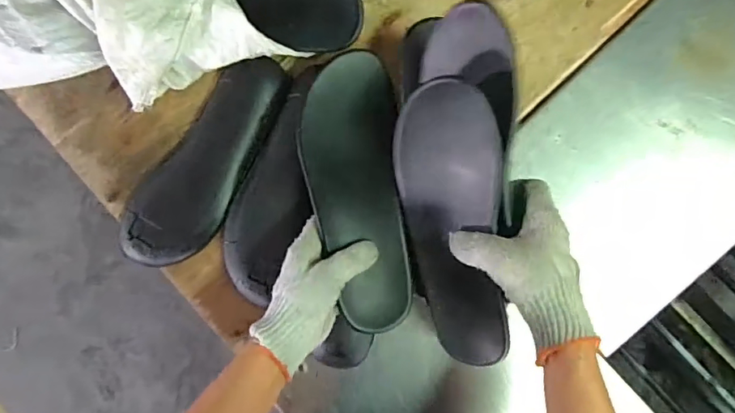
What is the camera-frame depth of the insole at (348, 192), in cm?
48.2
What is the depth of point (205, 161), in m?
0.554
